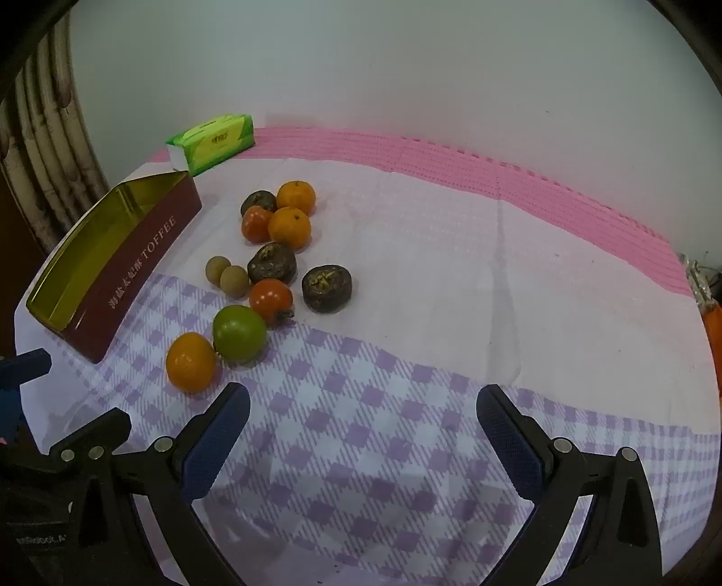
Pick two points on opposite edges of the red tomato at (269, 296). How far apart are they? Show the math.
Physical size ≈ 3.2 cm
Edges: (261, 280), (281, 321)
Size in pixels = sqrt((281 - 261)^2 + (321 - 280)^2) = 46 px
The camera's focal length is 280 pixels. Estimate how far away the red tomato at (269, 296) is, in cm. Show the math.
Distance from the camera = focal length * physical size / size in pixels = 280 * 3.2 / 46 = 19.5 cm
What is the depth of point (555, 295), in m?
0.217
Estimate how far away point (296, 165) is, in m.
0.342
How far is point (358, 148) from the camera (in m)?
0.379
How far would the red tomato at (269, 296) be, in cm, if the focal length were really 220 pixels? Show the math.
Distance from the camera = focal length * physical size / size in pixels = 220 * 3.2 / 46 = 15.3 cm
